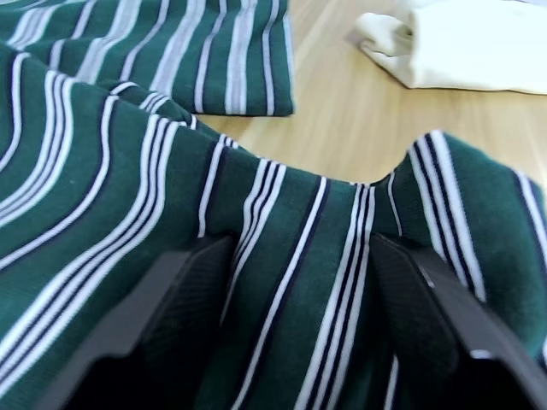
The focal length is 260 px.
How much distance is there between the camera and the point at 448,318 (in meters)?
0.055

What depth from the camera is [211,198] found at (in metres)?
0.105

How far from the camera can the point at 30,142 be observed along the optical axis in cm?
10.5

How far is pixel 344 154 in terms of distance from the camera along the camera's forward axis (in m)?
0.154

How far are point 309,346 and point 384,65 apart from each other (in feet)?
0.692

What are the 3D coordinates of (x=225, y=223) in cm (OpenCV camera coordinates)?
(-2.1, 0.2, 10.3)

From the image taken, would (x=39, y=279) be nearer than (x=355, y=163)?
Yes

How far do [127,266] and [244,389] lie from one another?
0.053 meters

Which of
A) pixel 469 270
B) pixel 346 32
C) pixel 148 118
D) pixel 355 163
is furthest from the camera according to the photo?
pixel 346 32

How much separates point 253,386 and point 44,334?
0.059 meters

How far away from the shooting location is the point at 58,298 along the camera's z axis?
7.5 centimetres

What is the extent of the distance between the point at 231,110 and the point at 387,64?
0.131 meters

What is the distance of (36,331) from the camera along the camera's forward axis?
70mm

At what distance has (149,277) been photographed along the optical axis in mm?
63

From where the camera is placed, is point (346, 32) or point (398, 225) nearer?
point (398, 225)

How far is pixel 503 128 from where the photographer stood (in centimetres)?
17.9

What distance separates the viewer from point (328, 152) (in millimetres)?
153

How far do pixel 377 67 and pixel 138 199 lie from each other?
7.93 inches

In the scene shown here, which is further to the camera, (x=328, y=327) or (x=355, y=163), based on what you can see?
(x=355, y=163)

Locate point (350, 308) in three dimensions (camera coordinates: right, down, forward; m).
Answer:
(0.025, 0.031, 0.088)

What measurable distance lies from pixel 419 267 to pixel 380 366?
0.117 feet

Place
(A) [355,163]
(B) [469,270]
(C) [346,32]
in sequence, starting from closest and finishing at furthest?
1. (B) [469,270]
2. (A) [355,163]
3. (C) [346,32]

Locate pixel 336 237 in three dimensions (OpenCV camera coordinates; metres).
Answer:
(0.022, 0.007, 0.100)
